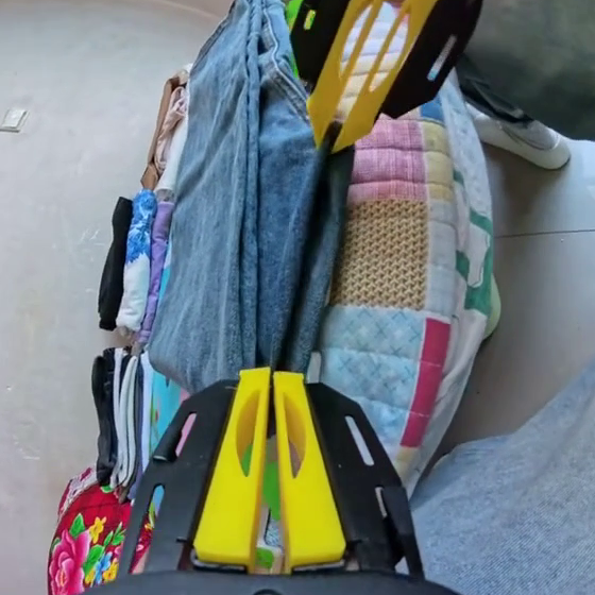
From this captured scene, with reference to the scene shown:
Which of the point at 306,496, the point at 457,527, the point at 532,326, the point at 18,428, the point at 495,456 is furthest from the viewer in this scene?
the point at 18,428

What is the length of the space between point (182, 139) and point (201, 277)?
2.679ft

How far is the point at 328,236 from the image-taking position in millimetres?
262

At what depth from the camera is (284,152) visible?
0.924 feet

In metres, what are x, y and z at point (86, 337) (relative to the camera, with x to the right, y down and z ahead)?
(-0.901, 0.130, 1.078)

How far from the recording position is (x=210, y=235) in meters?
0.385

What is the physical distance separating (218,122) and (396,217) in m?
0.296

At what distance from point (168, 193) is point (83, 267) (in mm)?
551

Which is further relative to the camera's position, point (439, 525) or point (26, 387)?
point (26, 387)

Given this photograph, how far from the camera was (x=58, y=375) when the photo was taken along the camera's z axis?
3.229 ft

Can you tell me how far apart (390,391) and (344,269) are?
0.378 ft

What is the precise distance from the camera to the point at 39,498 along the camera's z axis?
2.644 ft

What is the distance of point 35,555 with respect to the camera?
2.283ft

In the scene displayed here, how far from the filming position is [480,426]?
702 millimetres

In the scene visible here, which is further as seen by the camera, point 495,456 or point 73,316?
point 73,316

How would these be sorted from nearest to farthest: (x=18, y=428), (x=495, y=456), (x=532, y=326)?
(x=495, y=456)
(x=532, y=326)
(x=18, y=428)

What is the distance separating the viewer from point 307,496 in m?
0.064

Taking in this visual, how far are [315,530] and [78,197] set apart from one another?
1.533 meters

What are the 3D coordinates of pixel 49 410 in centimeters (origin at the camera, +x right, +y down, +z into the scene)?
(-106.1, 42.4, 93.0)

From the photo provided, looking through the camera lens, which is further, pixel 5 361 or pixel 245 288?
pixel 5 361

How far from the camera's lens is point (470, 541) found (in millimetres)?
131

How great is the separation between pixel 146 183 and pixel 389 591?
136.6 centimetres

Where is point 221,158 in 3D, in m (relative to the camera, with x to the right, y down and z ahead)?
(-0.097, -0.189, 0.379)
